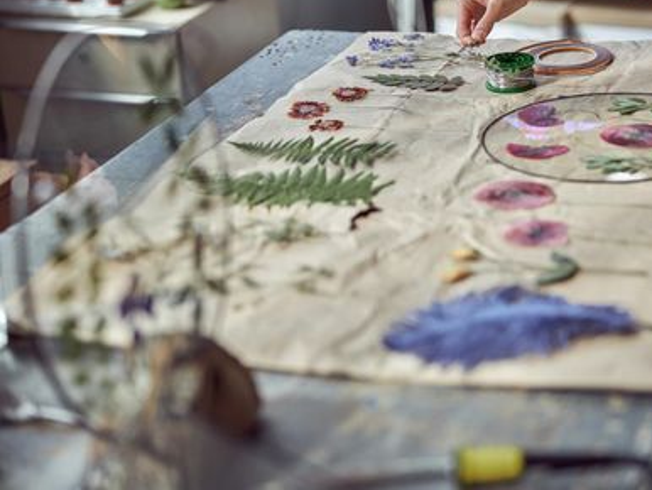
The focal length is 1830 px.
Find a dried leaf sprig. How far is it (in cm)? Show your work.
Position in the image: (293, 186)
Endpoints: (190, 176), (391, 185)
Size in the image = √((391 - 190)² + (185 - 176)²) = 201 px
Physical size ≈ 17.9 cm
Distance = focal length · physical size / size in the image = 1830 · 17.9 / 201 = 163.0 cm
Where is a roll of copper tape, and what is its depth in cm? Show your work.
Position in the image: (570, 46)
Endpoints: (519, 51), (613, 58)
Size in the image = √((613 - 519)² + (58 - 51)²) = 94 px
Physical size ≈ 9.8 cm
Distance = focal length · physical size / size in the image = 1830 · 9.8 / 94 = 190.8 cm
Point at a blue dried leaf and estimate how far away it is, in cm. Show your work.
Position in the image: (502, 326)
Endpoints: (384, 340), (630, 316)
Size in the image = √((630 - 384)² + (340 - 316)²) = 247 px
Physical size ≈ 19.2 cm
Distance = focal length · physical size / size in the image = 1830 · 19.2 / 247 = 142.3 cm
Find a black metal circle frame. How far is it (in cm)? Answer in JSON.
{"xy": [602, 95], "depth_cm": 179.8}
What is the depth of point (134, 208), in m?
1.610
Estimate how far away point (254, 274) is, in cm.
150.5
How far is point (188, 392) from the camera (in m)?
1.320
